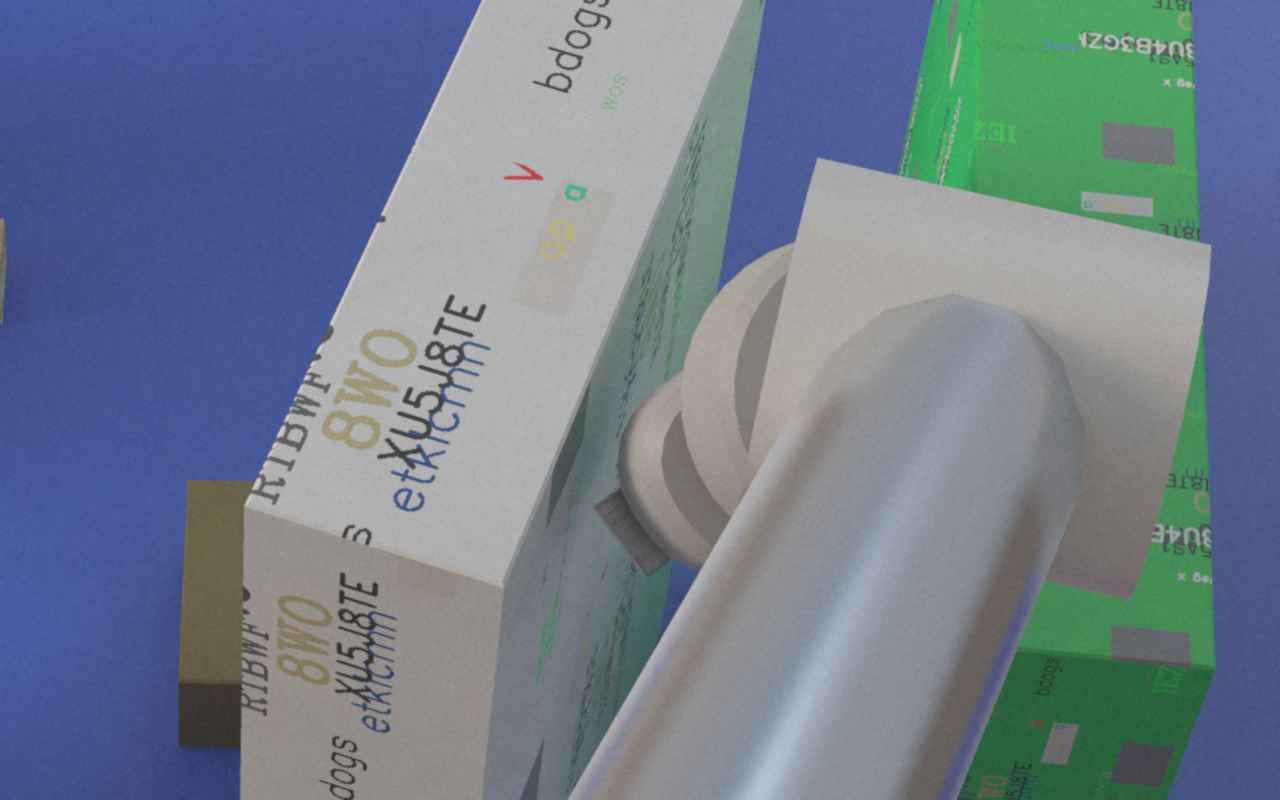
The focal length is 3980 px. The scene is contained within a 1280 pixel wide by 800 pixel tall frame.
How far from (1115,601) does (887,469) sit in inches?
14.09

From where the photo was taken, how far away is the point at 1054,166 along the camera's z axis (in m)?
1.057

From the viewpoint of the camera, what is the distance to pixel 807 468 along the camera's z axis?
631 millimetres

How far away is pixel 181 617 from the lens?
3.733 ft

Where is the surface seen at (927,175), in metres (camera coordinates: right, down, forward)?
(0.085, -0.066, 1.177)

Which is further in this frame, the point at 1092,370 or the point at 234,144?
the point at 234,144

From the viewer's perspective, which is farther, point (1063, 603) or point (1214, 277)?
point (1214, 277)

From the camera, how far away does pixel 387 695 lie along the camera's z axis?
0.874 m

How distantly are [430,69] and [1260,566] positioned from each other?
31.9cm

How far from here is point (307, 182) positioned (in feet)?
4.210

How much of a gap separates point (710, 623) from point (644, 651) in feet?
1.901

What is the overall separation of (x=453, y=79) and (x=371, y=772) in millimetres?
159

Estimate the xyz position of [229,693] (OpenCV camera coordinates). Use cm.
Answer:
(-11.6, 8.3, 113.0)

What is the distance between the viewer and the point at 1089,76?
3.535 ft

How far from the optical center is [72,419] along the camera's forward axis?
1.219 m

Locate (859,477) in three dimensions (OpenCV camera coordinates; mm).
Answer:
(34, 12, 623)

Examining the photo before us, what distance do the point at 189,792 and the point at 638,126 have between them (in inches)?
12.74

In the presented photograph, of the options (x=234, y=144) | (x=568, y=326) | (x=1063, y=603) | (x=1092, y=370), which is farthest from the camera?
(x=234, y=144)

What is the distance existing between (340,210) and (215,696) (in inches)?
8.16

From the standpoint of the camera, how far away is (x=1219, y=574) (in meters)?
1.222

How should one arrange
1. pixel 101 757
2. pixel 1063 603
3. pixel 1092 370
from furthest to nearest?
pixel 101 757, pixel 1063 603, pixel 1092 370

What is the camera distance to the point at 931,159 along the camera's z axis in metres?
1.170

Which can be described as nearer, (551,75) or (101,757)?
(551,75)
